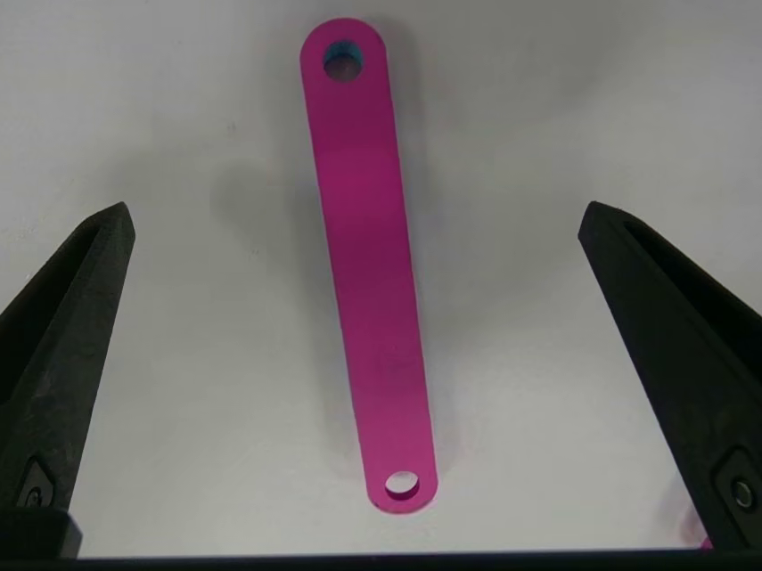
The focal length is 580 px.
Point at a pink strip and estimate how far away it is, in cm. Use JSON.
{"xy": [348, 104], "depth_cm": 13.5}
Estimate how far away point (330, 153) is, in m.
0.138
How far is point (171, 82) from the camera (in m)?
0.142
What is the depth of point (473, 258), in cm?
15.6
